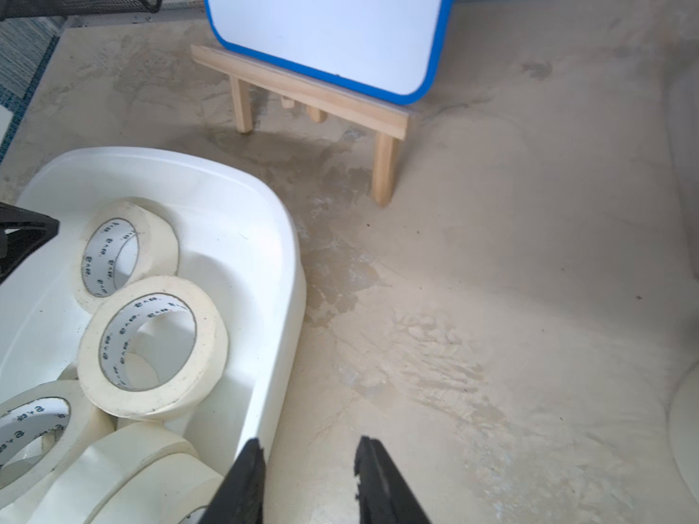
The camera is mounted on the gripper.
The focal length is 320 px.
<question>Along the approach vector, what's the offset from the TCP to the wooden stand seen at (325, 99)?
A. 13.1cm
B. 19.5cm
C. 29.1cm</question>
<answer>B</answer>
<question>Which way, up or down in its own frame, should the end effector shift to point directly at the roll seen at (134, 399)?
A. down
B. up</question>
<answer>A</answer>
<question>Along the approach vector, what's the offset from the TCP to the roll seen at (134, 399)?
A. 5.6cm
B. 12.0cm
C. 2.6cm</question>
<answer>B</answer>
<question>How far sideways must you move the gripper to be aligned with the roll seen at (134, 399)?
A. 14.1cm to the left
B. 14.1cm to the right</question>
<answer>A</answer>
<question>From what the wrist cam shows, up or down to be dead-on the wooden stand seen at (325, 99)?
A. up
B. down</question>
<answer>A</answer>
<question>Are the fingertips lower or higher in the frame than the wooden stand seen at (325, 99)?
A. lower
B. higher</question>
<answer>A</answer>
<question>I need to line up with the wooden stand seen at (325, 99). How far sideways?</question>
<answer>0.7cm to the right.</answer>
